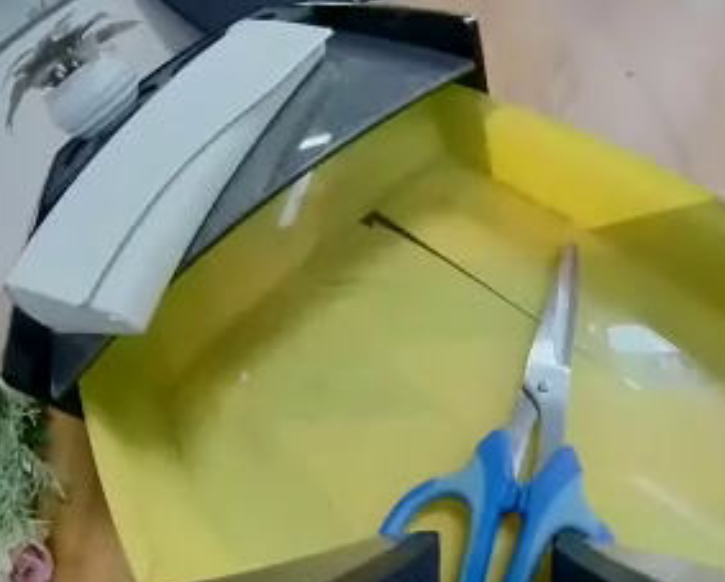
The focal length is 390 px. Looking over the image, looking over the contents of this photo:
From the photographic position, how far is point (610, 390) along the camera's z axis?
0.101 meters

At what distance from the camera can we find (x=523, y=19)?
30.4 centimetres

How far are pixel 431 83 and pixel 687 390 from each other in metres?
0.141

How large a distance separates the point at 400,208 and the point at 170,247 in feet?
0.327

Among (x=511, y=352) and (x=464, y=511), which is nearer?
(x=464, y=511)

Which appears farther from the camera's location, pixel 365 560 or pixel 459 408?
pixel 459 408

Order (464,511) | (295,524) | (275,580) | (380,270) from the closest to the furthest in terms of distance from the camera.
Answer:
(275,580), (464,511), (295,524), (380,270)

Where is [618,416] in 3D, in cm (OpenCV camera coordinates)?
(7.6, 3.8, 9.6)

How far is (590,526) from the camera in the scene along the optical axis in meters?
0.088

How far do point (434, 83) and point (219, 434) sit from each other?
6.14 inches

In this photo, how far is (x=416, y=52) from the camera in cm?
15.6

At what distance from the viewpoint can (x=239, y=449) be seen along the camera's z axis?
146mm

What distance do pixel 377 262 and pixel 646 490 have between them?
0.437ft

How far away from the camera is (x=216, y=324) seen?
0.588 ft

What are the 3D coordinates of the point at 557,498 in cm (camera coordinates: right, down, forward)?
(5.0, 5.6, 8.6)

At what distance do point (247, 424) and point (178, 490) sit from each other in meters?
0.037

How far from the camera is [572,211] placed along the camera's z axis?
13.8cm

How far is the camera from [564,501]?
8.7 cm

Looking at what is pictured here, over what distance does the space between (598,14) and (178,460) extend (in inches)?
17.26

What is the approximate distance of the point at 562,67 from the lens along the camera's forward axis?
23.1cm

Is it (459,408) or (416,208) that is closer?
(459,408)

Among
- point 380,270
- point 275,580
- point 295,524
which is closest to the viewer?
point 275,580

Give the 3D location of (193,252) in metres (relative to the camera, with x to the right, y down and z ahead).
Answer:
(-0.055, -0.013, 0.130)
